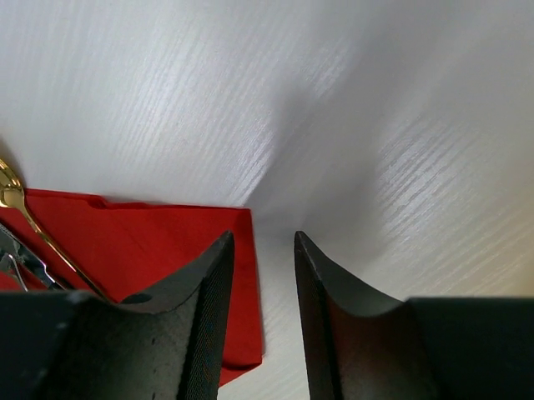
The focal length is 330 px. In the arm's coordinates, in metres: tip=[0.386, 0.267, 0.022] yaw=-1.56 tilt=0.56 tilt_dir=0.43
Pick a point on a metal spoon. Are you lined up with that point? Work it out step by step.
Metal spoon: pixel (12, 191)
Where the gripper would land: (265, 234)
Gap right in the picture ≈ -0.144 m
Gap up in the picture ≈ 0.010 m
Picture right, in the arm's axes = (cos(yaw), sin(yaw)) = (cos(-1.56), sin(-1.56)) = (0.011, -1.000)
Picture up, in the arm's axes = (-sin(yaw), cos(yaw)) = (1.000, 0.011)
Move = gap right × picture right + gap up × picture up = -0.144 × (0.011, -1.000) + 0.010 × (1.000, 0.011) = (0.008, 0.144) m
Target = tip + move = (0.386, 0.267) + (0.008, 0.144) = (0.394, 0.411) m
Length of the move = √(0.008² + 0.144²) = 0.144 m
Lined up (within 0.02 m)? 0.144 ≥ 0.02, so no
